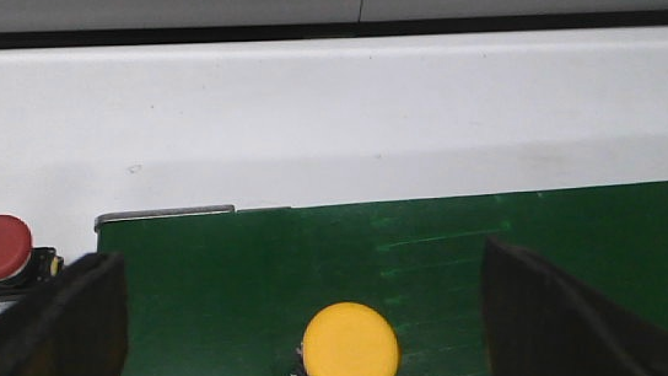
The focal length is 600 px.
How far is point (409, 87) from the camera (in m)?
0.49
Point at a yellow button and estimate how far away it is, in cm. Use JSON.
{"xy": [351, 345], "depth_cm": 24.3}
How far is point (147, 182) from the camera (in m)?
0.43
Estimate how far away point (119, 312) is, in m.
0.10
